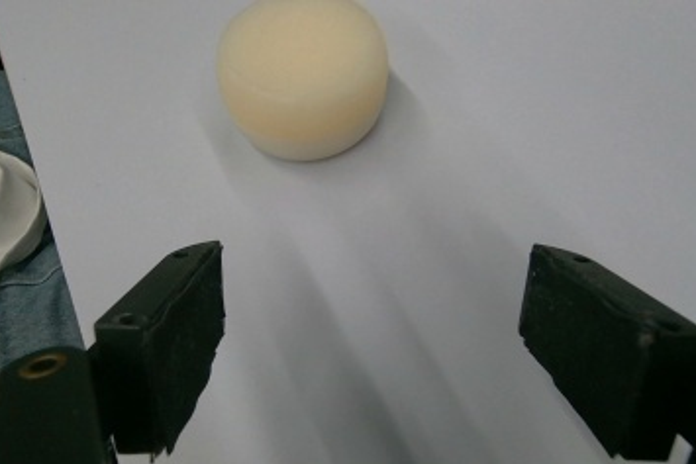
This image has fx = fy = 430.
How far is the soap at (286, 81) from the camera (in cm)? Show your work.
Actual span ≈ 6.1 cm
Edge pixels: (218, 81), (387, 81)
Span in the image = 387 − 218 = 169 px
Distance from the camera = focal length × actual span / span in the image = 430 × 6.1 / 169 = 15.5 cm
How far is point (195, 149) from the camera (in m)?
0.179
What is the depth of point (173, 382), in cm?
6.9
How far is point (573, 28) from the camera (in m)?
0.193
